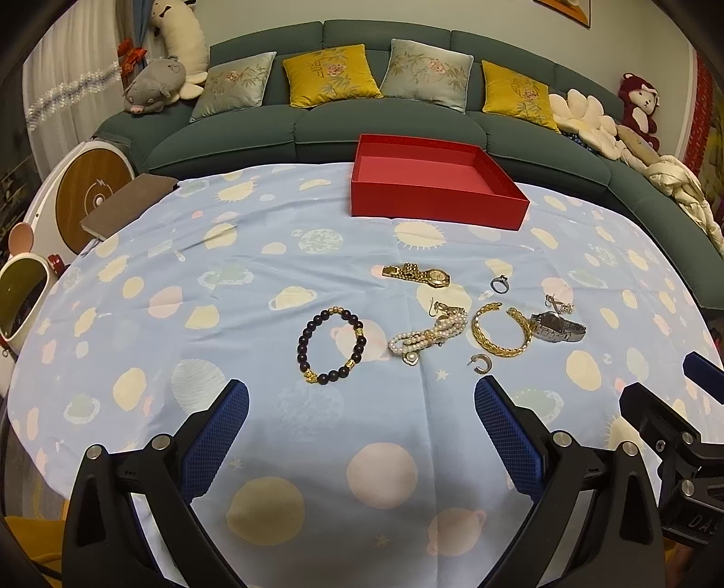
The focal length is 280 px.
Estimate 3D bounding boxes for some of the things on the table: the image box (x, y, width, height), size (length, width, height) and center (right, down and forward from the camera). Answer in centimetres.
pearl bracelet: [388, 302, 79, 63]; [7.9, 3.5, 1.6]; [5.9, 2.7, 22.6] cm

